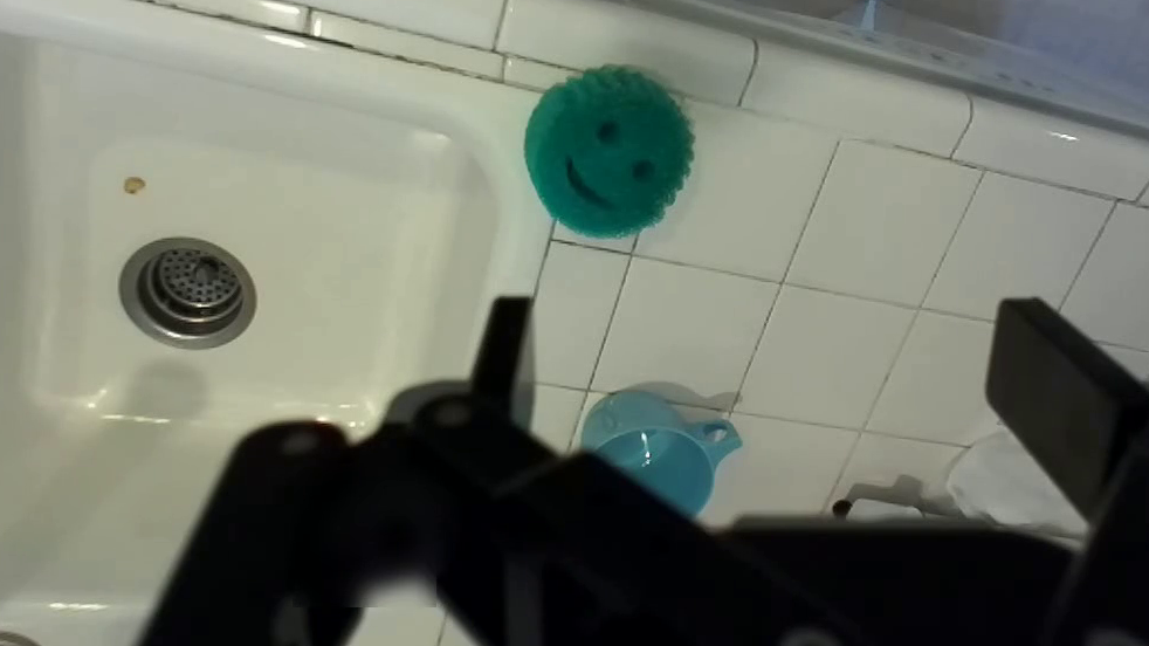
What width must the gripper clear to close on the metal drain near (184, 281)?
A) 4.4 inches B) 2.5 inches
A
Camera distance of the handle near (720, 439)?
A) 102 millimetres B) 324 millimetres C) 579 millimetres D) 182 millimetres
C
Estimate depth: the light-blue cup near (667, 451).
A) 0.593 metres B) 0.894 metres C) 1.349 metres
A
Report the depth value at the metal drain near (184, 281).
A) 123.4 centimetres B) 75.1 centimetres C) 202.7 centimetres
B
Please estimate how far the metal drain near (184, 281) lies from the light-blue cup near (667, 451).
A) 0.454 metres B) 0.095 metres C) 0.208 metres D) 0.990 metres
A
